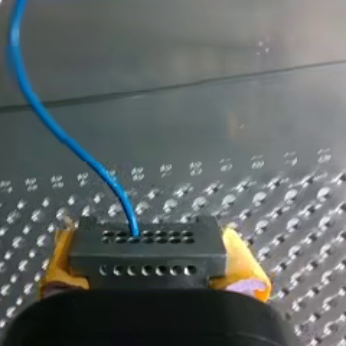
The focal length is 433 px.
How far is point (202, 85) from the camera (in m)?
0.273
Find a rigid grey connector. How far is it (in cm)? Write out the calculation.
Location: (147, 244)
Edge pixels: (70, 252), (225, 252)
Span in pixels = 225 − 70 = 155 px
True span ≈ 4.0 cm
Depth = focal length × true span ÷ span in pixels = 433 × 4.0 ÷ 155 = 11.2 cm
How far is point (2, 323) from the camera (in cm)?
35.6
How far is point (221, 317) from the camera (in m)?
0.077
